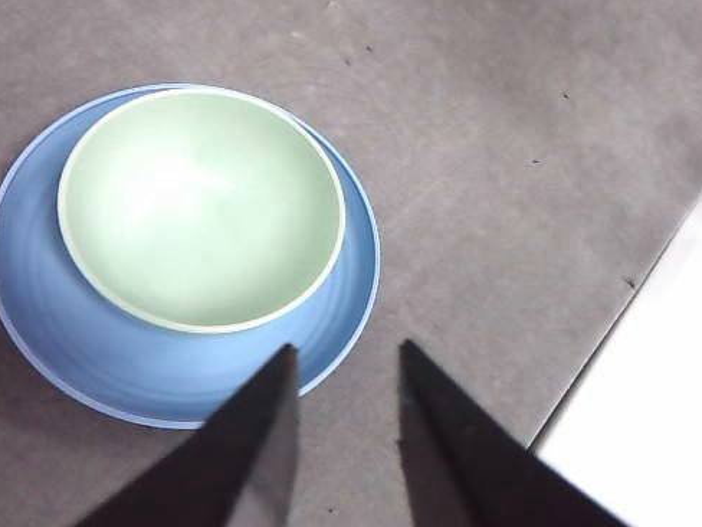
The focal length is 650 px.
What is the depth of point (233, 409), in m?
0.095
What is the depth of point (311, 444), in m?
0.338
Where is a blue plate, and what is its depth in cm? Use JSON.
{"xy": [135, 370], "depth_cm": 32.1}
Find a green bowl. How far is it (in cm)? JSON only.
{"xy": [203, 208], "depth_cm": 37.6}
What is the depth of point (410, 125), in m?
0.464
